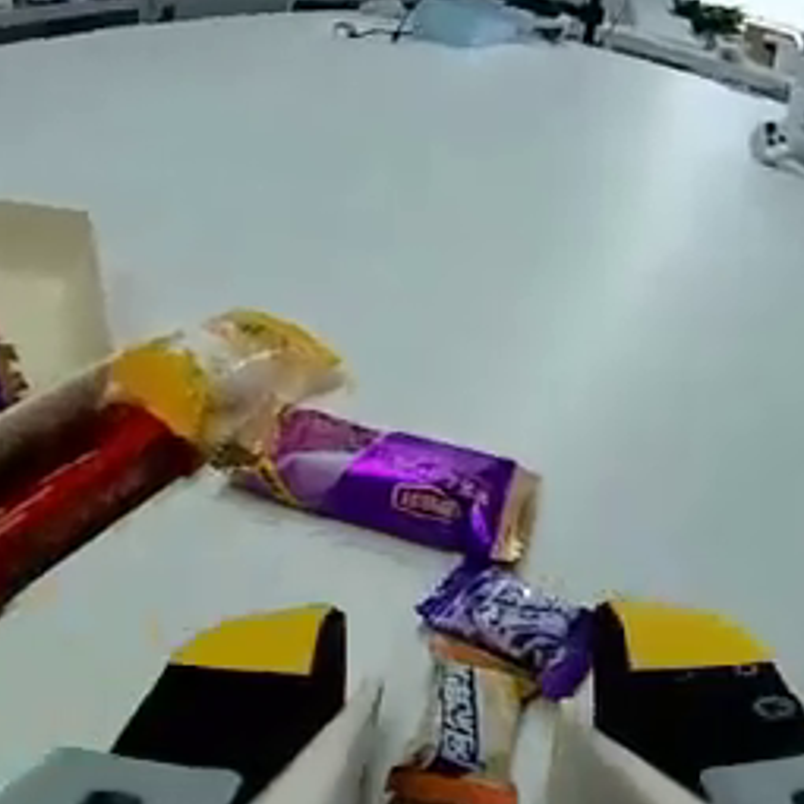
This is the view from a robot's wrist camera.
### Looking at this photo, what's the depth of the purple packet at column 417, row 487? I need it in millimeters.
171

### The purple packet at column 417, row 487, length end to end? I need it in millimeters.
76

